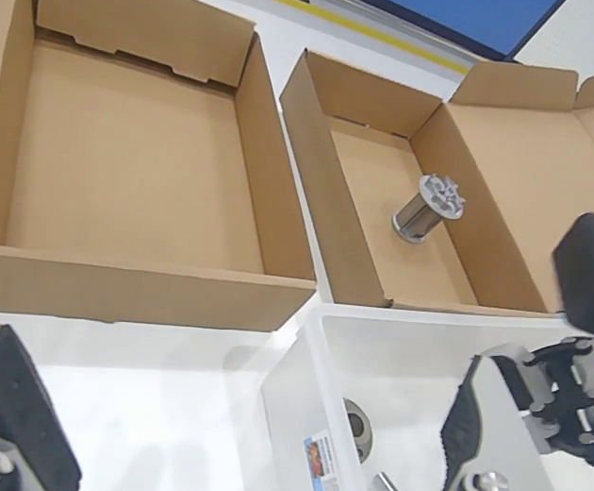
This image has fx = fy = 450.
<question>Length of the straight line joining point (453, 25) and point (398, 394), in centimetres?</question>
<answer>260.5 centimetres</answer>
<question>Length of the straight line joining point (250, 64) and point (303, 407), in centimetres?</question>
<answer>36.6 centimetres</answer>
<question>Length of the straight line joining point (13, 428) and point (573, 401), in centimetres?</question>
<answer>30.1 centimetres</answer>
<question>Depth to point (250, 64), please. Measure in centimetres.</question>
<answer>50.0 centimetres</answer>
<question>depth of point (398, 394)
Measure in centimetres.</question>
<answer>40.1 centimetres</answer>
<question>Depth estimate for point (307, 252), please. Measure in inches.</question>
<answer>13.8 inches</answer>
